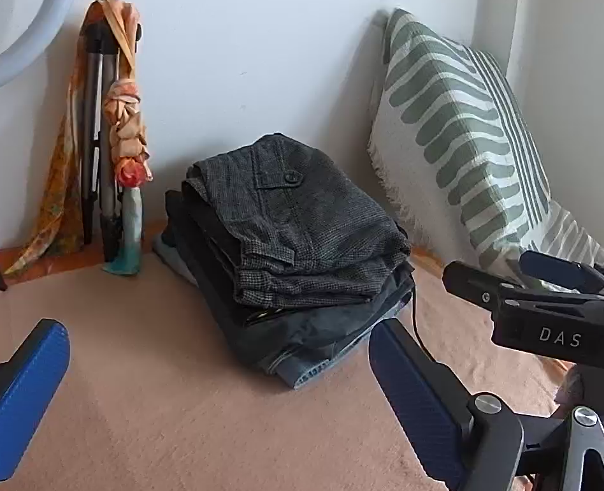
Query: Judge whether the spot at pixel (252, 409) lies more than 50 cm away from the camera. (Y/N)
Result: N
Query: Seen from the camera, which is farther off, the spot at pixel (107, 289) or the spot at pixel (392, 196)?
Result: the spot at pixel (392, 196)
Query: How far does the spot at pixel (529, 379) lie from the point of view of this shot?
Result: ~44.0 cm
Query: Is the spot at pixel (397, 354) further away from the camera than the spot at pixel (86, 242)? (Y/N)
Result: N
Query: Give an estimate of the distance between the spot at pixel (134, 427) and the spot at pixel (397, 354).
Result: ~26.9 cm
